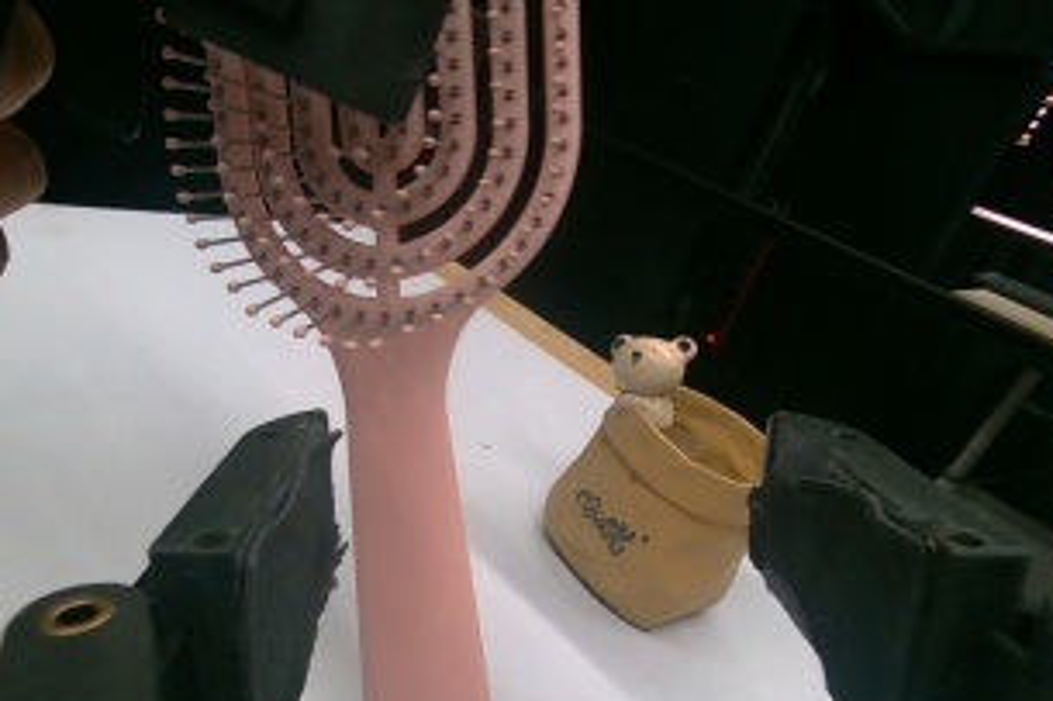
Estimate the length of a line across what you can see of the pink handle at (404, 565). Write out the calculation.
True size: about 2.3 cm
Edge pixels: (358, 569), (468, 561)
Size in pixels = sqrt((468 - 358)^2 + (569 - 561)^2) = 110 px
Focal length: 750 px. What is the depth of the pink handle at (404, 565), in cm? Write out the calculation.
Depth = focal length * true size / size in pixels = 750 * 2.3 / 110 = 15.7 cm
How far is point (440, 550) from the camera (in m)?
0.155
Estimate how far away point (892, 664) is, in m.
0.074
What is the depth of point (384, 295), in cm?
14.8
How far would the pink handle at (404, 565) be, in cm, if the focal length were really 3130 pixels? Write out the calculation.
Depth = focal length * true size / size in pixels = 3130 * 2.3 / 110 = 65.4 cm
